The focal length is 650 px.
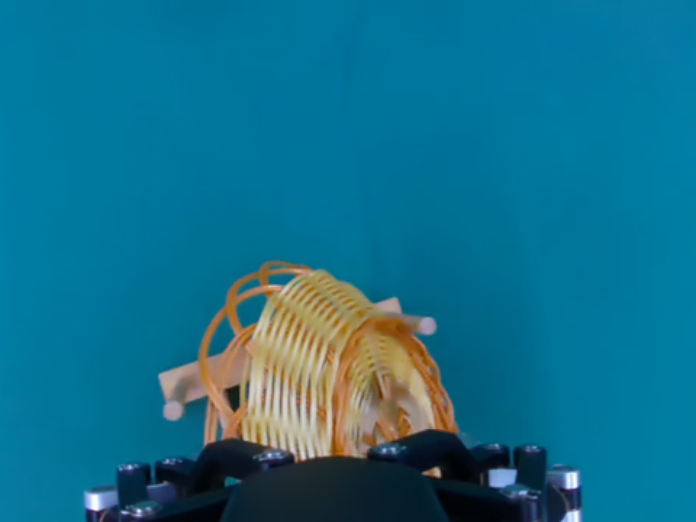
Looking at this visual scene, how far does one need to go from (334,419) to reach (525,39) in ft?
1.064

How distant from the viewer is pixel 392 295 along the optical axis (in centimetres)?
43.6

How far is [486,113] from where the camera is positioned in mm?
458

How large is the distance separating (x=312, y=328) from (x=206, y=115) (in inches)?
7.62

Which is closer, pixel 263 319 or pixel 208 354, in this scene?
pixel 263 319

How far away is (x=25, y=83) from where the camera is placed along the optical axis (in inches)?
15.77

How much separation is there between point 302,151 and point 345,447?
22.2 centimetres

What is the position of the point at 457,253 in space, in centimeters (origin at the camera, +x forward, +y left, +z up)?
(44.7, -7.5, 0.5)

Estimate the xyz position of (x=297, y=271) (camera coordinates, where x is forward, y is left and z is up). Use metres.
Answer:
(0.418, 0.032, -0.007)

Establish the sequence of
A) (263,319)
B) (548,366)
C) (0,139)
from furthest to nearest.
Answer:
(548,366) → (0,139) → (263,319)

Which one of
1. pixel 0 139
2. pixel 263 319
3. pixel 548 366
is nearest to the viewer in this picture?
pixel 263 319

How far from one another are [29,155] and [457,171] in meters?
0.274

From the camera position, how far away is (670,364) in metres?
0.473

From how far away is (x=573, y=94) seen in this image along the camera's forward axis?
47.2 cm

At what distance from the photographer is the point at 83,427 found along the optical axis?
394 mm

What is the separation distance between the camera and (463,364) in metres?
0.442

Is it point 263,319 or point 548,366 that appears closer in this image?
point 263,319

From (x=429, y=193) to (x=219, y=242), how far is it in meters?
0.145

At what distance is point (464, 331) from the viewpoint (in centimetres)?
44.4

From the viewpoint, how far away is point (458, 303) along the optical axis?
445mm

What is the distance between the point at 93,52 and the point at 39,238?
0.120 m

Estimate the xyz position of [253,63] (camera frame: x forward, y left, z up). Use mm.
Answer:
(428, 62, 129)

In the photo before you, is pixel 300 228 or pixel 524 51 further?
pixel 524 51
